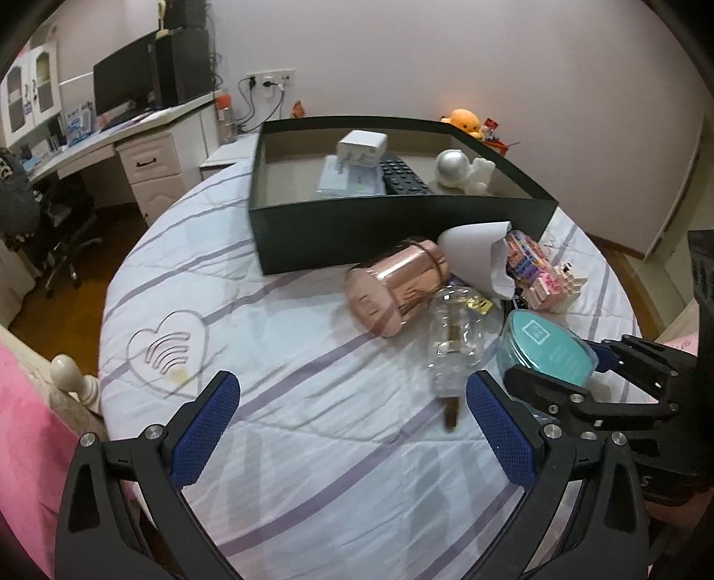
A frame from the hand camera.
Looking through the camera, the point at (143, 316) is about 0.158 meters away.
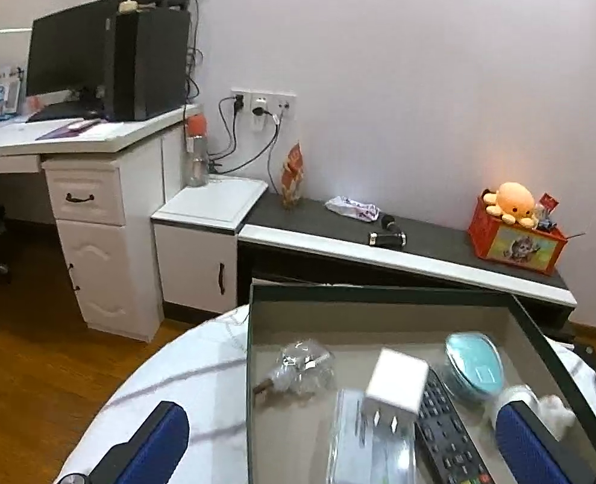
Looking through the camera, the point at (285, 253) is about 1.142 meters away.
